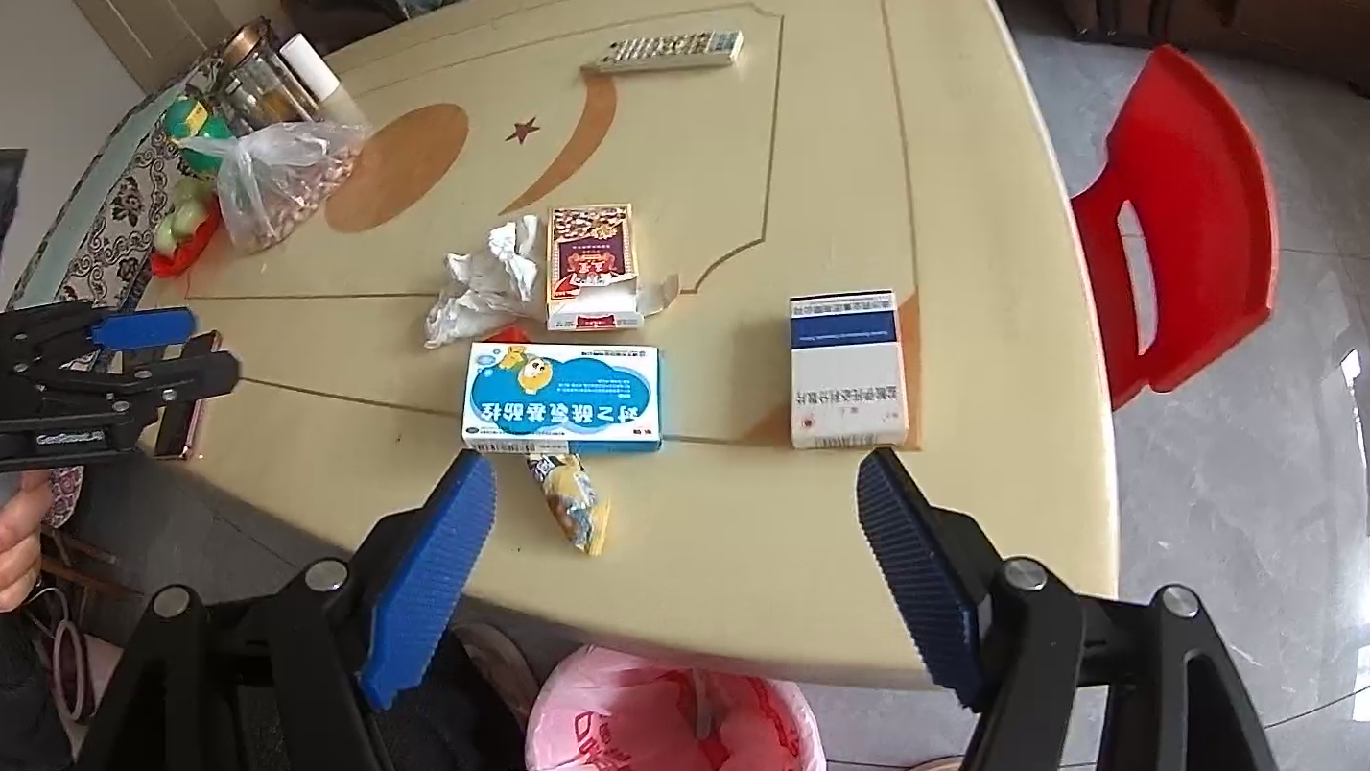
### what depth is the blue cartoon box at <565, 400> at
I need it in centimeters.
32.5 cm.

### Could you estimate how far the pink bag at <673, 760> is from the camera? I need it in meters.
0.533 m.

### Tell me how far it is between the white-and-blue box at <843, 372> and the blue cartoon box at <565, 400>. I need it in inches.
6.1 in.

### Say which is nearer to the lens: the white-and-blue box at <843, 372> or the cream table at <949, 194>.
The white-and-blue box.

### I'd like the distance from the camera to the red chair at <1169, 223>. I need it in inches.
14.9 in.

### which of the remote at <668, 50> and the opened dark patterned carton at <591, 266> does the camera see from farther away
The remote.

